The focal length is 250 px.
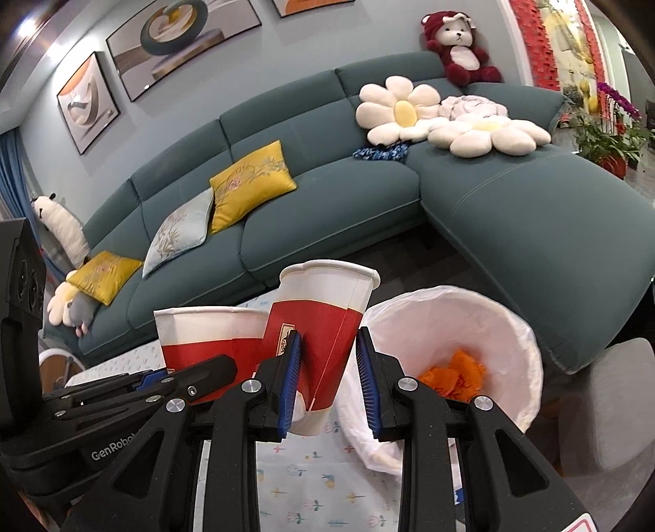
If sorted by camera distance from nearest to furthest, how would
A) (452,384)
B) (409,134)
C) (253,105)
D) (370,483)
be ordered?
(370,483) → (452,384) → (409,134) → (253,105)

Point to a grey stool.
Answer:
[622,401]

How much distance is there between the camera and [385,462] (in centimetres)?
20.1

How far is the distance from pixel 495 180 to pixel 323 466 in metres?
0.762

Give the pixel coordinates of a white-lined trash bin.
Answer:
[455,323]

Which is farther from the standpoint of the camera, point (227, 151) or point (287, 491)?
point (227, 151)

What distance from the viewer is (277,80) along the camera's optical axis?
1.153 meters

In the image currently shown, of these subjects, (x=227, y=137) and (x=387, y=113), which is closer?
(x=387, y=113)

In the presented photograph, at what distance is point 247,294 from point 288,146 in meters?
0.782

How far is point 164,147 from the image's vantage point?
4.011 feet

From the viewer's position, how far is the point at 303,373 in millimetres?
113

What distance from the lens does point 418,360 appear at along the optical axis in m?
0.412

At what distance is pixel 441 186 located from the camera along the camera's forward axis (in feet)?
2.331

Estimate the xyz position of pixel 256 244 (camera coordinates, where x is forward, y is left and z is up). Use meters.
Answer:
(0.876, 0.258, 0.110)

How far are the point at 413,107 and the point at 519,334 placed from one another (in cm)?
129.6

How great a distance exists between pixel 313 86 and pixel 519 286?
137.1 cm

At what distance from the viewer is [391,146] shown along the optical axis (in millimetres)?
1043

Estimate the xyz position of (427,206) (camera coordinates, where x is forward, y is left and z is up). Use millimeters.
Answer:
(789, -332, 232)

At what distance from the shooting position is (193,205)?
1.090m
